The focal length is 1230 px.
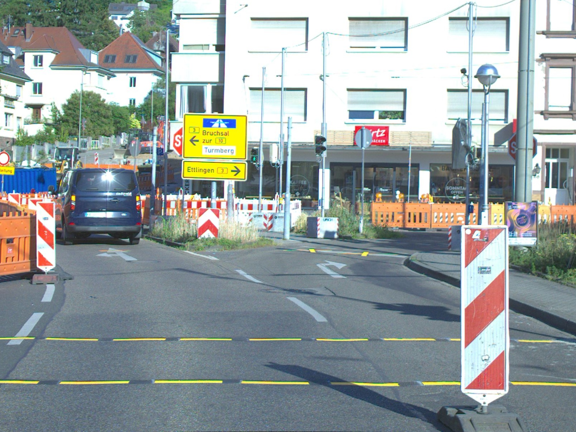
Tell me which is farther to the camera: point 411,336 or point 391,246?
point 391,246

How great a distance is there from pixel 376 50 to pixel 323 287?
34160 millimetres

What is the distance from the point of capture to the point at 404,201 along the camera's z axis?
45775 millimetres

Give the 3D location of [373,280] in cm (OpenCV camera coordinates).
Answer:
(142, 105, 2038)

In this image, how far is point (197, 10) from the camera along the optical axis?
177ft

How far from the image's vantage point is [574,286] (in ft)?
61.6

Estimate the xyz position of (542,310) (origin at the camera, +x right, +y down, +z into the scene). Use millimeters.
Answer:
(3130, 1158, 15218)

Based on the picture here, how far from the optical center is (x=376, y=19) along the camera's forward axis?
171ft

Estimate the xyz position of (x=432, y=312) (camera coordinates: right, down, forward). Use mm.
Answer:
(1789, 1185, 15259)

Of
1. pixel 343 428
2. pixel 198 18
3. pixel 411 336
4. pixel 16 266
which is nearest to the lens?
pixel 343 428

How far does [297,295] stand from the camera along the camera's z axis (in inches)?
699

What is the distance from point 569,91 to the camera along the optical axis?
51.2 m

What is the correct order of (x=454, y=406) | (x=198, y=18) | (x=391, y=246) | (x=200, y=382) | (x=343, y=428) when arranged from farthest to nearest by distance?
(x=198, y=18), (x=391, y=246), (x=200, y=382), (x=454, y=406), (x=343, y=428)

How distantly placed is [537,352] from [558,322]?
9.51 ft

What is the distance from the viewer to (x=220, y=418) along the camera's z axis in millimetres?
8039

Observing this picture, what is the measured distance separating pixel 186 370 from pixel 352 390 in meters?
1.55

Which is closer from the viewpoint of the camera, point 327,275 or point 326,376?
point 326,376

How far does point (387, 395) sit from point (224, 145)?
23.5 metres

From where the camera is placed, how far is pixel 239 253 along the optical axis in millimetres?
28291

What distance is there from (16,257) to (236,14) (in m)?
35.4

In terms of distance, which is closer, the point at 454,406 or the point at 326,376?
the point at 454,406

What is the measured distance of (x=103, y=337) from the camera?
1240 cm

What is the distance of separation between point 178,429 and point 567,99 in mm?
45659
